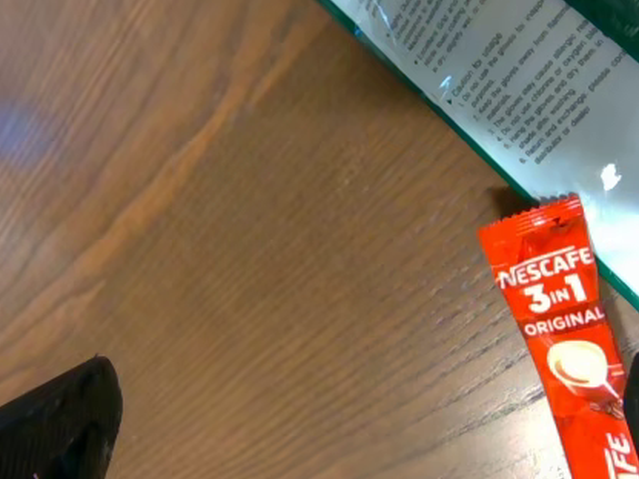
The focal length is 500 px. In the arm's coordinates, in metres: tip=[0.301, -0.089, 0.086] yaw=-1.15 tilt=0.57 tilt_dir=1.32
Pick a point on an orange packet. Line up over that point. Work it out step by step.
Orange packet: pixel (538, 243)
Where the gripper would land: (486, 294)
Offset right in the picture: about 0.020 m
Offset up in the picture: about 0.022 m
Picture right, in the arm's axes = (cos(yaw), sin(yaw)) = (cos(-1.15), sin(-1.15)) = (0.408, -0.913)
Picture up, in the arm's axes = (-sin(yaw), cos(yaw)) = (0.913, 0.408)
Move = offset right * picture right + offset up * picture up = 0.020 * (0.408, -0.913) + 0.022 * (0.913, 0.408) = (0.028, -0.009) m
Target = tip + move = (0.301, -0.089) + (0.028, -0.009) = (0.329, -0.098) m
Distance to move = sqrt(0.028^2 + (-0.009)^2) = 0.029 m
Already lined up (within 0.02 m)? 0.029 >= 0.02, so no
